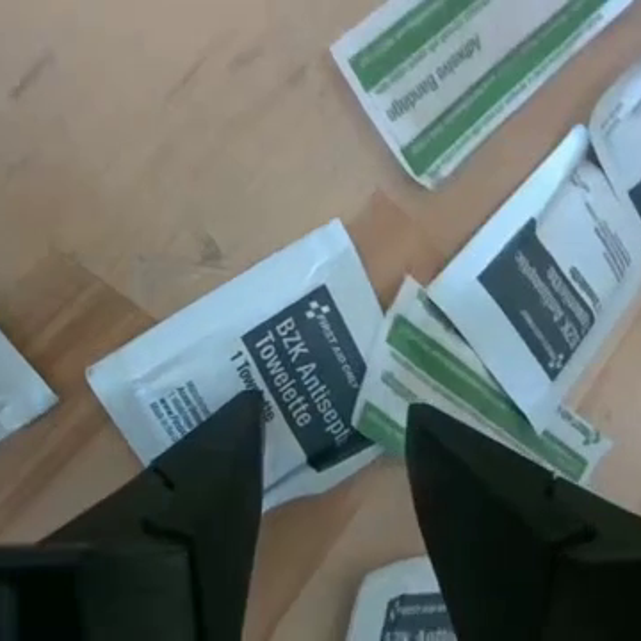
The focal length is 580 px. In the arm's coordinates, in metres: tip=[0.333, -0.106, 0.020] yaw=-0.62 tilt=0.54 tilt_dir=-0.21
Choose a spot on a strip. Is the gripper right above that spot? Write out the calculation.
Strip: pixel (454, 64)
Where the gripper would land: (309, 414)
Gap right in the image ~ 0.032 m
Gap up in the image ~ 0.071 m
Image right, in the arm's axes = (cos(yaw), sin(yaw)) = (cos(-0.62), sin(-0.62)) = (0.814, -0.581)
Image up, in the arm's axes = (-sin(yaw), cos(yaw)) = (0.581, 0.814)
Move = gap right * image right + gap up * image up = 0.032 * (0.814, -0.581) + 0.071 * (0.581, 0.814) = (0.067, 0.039) m
Goal = tip + move = (0.333, -0.106) + (0.067, 0.039) = (0.400, -0.067) m
Length of the move = sqrt(0.067**2 + 0.039**2) = 0.078 m
Lined up (within 0.02 m)? 0.078 >= 0.02, so no
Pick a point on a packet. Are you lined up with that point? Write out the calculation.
Packet: pixel (248, 357)
Where the gripper would land: (309, 414)
Gap right in the image ~ -0.013 m
Gap up in the image ~ 0.013 m
Image right, in the arm's axes = (cos(yaw), sin(yaw)) = (cos(-0.62), sin(-0.62)) = (0.814, -0.581)
Image up, in the arm's axes = (-sin(yaw), cos(yaw)) = (0.581, 0.814)
Move = gap right * image right + gap up * image up = -0.013 * (0.814, -0.581) + 0.013 * (0.581, 0.814) = (-0.003, 0.018) m
Goal = tip + move = (0.333, -0.106) + (-0.003, 0.018) = (0.330, -0.088) m
Length of the move = sqrt((-0.003)**2 + 0.018**2) = 0.018 m
Lined up (within 0.02 m)? 0.018 < 0.02, so yes
